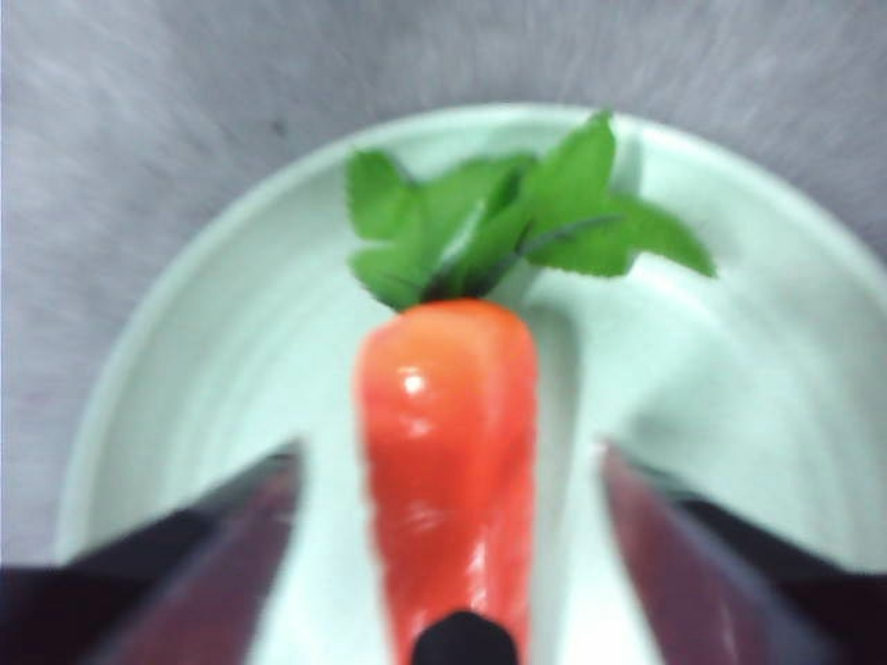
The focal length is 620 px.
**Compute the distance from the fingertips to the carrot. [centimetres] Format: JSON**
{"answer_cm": 1.4}

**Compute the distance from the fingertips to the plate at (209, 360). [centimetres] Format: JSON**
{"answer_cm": 8.3}

